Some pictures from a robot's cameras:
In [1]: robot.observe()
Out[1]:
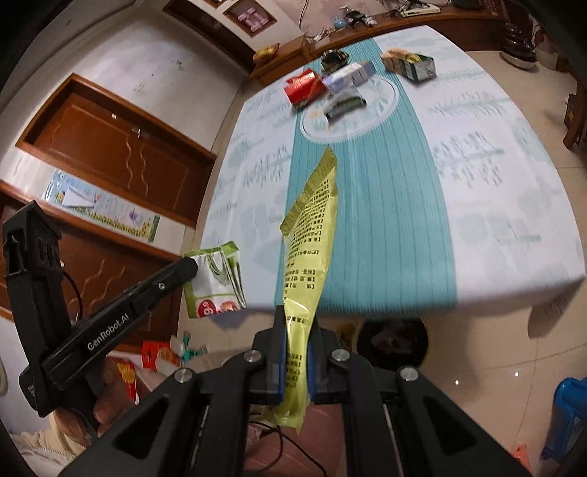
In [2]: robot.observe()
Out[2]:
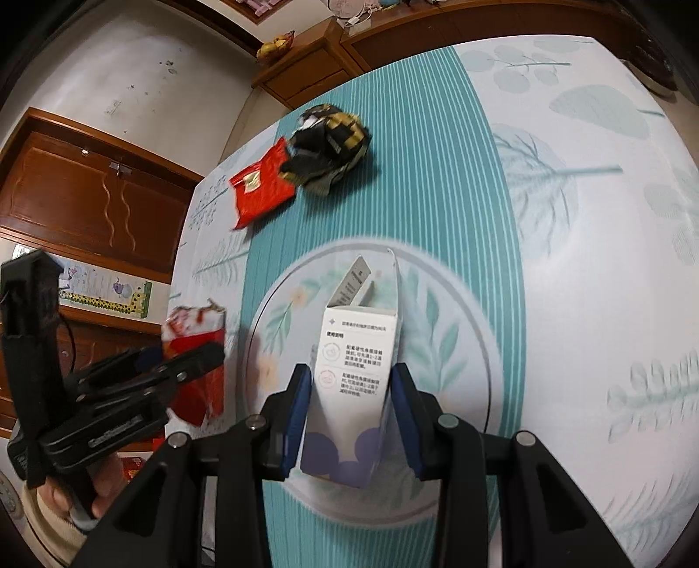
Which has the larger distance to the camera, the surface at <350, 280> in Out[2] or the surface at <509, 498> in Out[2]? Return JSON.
{"value": "surface at <350, 280> in Out[2]"}
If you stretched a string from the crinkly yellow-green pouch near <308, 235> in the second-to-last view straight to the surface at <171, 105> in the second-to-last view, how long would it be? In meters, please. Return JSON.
{"value_m": 2.64}
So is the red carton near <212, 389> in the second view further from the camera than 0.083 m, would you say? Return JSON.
{"value": true}
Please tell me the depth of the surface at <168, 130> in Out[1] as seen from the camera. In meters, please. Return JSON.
{"value_m": 1.73}
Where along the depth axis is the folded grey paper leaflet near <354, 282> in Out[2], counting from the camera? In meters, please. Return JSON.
{"value_m": 0.14}
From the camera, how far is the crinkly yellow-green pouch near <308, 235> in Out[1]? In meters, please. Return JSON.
{"value_m": 0.12}
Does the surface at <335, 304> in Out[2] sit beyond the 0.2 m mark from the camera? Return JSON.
{"value": false}
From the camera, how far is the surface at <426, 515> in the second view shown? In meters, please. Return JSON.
{"value_m": 0.11}
